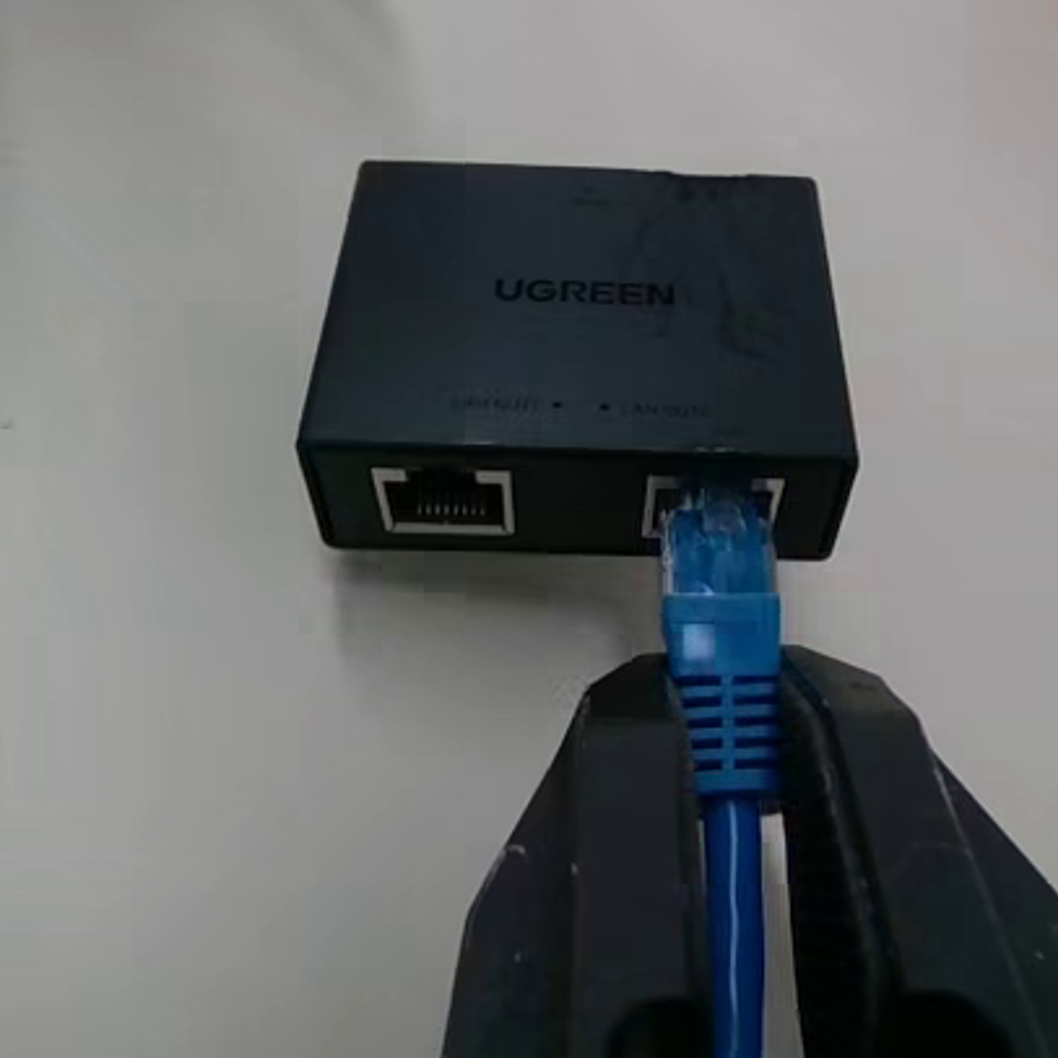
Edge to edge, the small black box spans 55 mm.
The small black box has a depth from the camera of 107 mm.
